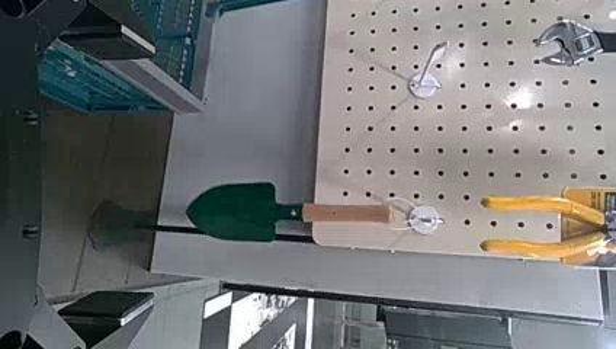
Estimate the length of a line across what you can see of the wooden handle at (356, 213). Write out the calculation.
Real size ~ 8.7 cm
Opposite edges: (302, 212), (391, 214)
Size in pixels = sqrt((391 - 302)**2 + (214 - 212)**2) = 89 px
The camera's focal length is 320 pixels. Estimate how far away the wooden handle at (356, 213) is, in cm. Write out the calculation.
Depth = focal length * real size / size in pixels = 320 * 8.7 / 89 = 31.3 cm
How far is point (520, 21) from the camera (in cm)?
40.2
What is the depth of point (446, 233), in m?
0.369
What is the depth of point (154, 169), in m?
0.490
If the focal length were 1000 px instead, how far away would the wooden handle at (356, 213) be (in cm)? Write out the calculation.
Depth = focal length * real size / size in pixels = 1000 * 8.7 / 89 = 97.8 cm
